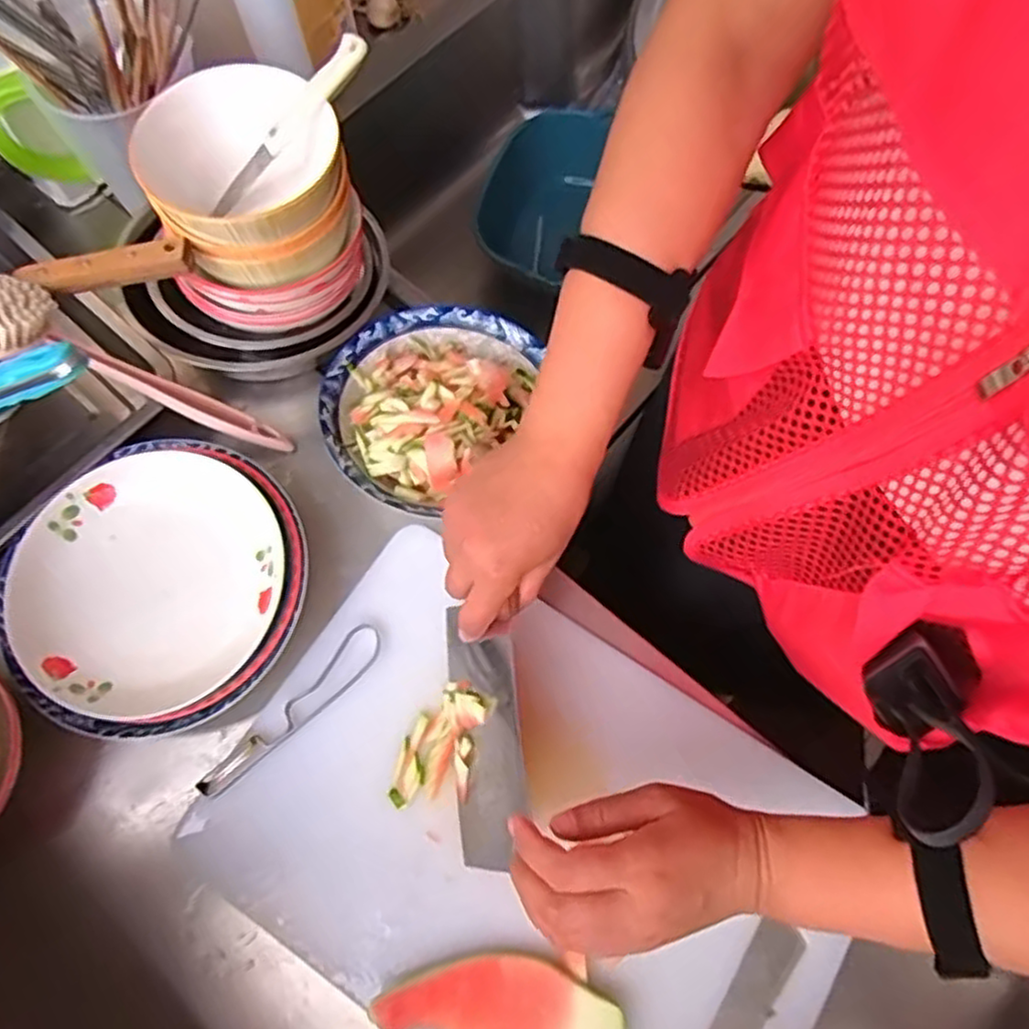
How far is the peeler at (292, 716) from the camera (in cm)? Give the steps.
Opposite edges: (377, 630), (210, 797)
Physical size ≈ 17.6 cm
Size in the image = √((377 − 210)² + (797 − 630)²) = 236 px
Focal length ≈ 720 px
Distance from the camera = focal length × physical size / size in the image = 720 × 17.6 / 236 = 53.7 cm
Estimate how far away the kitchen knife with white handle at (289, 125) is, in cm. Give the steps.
Opposite edges: (363, 38), (218, 217)
Physical size ≈ 17.3 cm
Size in the image = √((363 − 218)² + (217 − 38)²) = 230 px
Distance from the camera = focal length × physical size / size in the image = 720 × 17.3 / 230 = 54.2 cm
